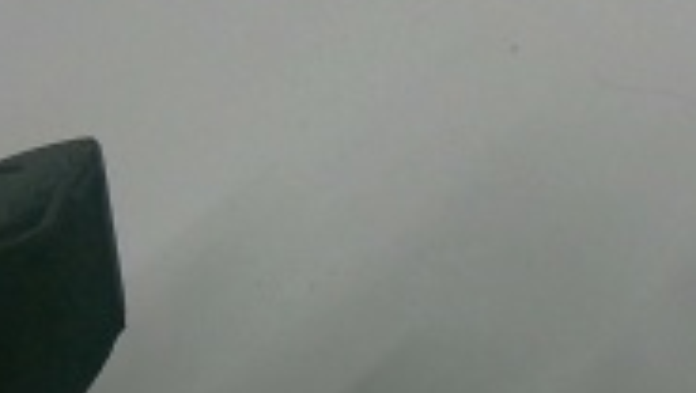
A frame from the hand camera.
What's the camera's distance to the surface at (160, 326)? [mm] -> 135
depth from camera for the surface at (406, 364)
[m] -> 0.125
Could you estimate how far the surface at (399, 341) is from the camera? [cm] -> 12.7
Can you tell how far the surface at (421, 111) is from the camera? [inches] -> 6.0
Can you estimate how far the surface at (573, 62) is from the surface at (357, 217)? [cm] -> 5.2
